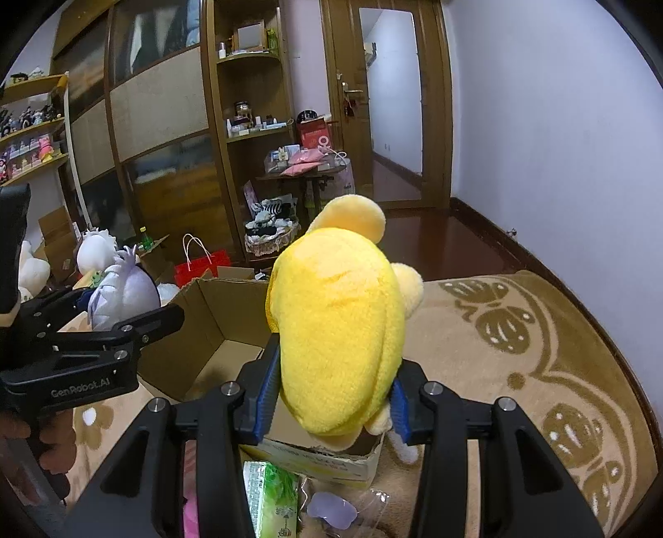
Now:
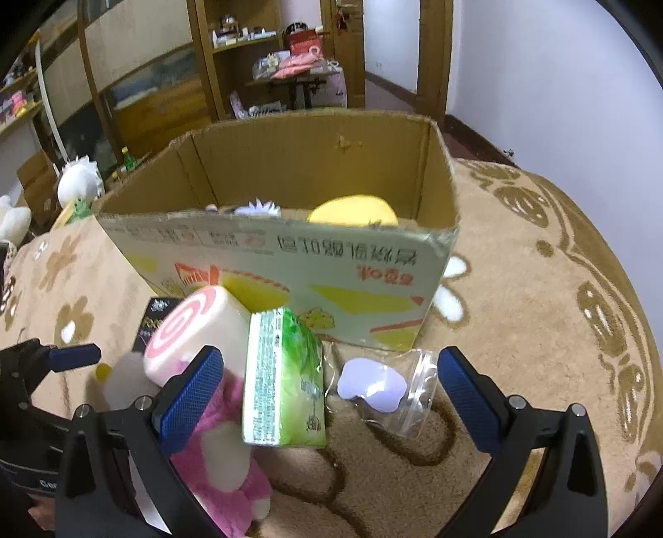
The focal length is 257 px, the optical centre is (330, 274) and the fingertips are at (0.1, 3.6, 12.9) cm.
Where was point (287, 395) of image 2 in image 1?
[265, 517]
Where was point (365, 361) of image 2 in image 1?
[329, 495]
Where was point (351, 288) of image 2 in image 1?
[310, 464]
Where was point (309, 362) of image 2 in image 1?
[284, 495]
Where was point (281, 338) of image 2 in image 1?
[263, 483]
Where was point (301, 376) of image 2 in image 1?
[276, 506]
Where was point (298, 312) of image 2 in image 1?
[279, 462]
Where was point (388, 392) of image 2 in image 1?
[342, 517]
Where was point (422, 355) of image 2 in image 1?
[374, 492]
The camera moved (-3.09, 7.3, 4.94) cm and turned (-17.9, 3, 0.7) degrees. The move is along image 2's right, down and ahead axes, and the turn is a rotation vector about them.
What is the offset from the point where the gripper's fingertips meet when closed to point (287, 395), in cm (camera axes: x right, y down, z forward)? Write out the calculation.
In image 1: (265, 517)
Lens distortion: too large to triangulate
Depth by eye: about 11.0 cm
Right of the camera: about -2.0 cm
Down from the camera: about 5.7 cm
Offset = (right, down, depth) - fingertips = (-2.0, 5.7, 11.0) - (0.1, 3.6, 12.9) = (-2.1, 2.1, -1.9) cm
Would the fingertips close on that exact spot? maybe
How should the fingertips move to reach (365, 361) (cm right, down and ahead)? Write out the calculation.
In image 1: (329, 495)
Lens distortion: large, but it mostly cancels out here
With the camera's turn undone = (329, 495) rotated by (17.9, -3, -0.7) degrees = (319, 382)
Disparity in x = 319 - 365 = -46 px
Pixels from centre = 319 - 330 = -11 px
Depth = (focal length * move right - pixels from centre * move ahead) / disparity = (257 * (-3.09) - (-11) * 4.94) / (-46) = (-794.13 - (-54.34)) / (-46) = -739.79 / (-46) = 16.1 cm
Right of the camera: about 2.3 cm
Down from the camera: about 5.8 cm
Offset = (right, down, depth) - fingertips = (2.3, 5.8, 16.1) - (0.1, 3.6, 12.9) = (2.2, 2.2, 3.2) cm
Would the fingertips close on that exact spot? no
